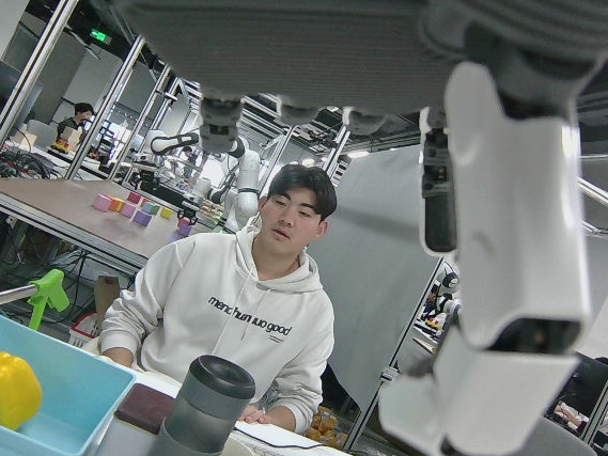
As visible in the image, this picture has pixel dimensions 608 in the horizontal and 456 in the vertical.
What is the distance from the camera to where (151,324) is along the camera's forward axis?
1.248 meters

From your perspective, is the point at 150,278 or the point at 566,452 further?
the point at 566,452

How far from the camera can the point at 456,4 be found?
69mm

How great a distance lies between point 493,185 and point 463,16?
2.8 cm

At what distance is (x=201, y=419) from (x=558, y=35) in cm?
51.6

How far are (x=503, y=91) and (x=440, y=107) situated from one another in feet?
0.082

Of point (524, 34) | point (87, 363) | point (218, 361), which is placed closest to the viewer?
point (524, 34)

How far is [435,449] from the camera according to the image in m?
0.105

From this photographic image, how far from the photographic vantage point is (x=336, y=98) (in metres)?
0.102

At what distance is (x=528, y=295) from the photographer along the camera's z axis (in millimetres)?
78

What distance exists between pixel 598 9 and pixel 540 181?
26 millimetres

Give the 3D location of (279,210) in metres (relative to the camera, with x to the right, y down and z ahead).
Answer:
(-0.061, -0.042, 1.225)

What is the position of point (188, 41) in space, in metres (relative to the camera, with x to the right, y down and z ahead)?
(-0.021, -0.033, 0.089)

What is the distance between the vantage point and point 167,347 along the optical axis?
120.6 cm

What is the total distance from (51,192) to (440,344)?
8.325 feet

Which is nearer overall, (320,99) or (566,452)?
(320,99)

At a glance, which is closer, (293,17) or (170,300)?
(293,17)

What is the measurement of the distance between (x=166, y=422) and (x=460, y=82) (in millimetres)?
531

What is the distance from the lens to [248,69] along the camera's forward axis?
9.5 cm

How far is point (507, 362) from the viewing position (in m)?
0.083

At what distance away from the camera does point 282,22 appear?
0.082m

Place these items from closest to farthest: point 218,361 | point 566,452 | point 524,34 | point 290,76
point 524,34 → point 290,76 → point 218,361 → point 566,452

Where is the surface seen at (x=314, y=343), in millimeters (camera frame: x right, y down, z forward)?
(28, 302, 1295)
